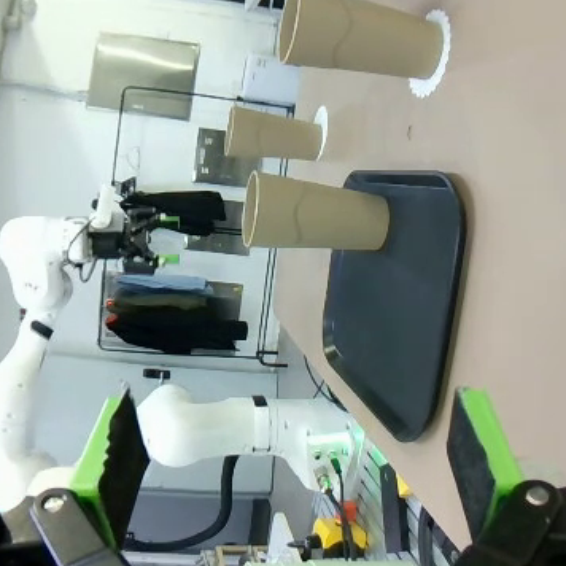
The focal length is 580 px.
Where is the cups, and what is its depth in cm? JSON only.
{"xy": [360, 29], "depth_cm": 52.8}
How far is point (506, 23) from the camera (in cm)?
44.2
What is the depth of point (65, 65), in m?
3.92
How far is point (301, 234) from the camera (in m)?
0.63
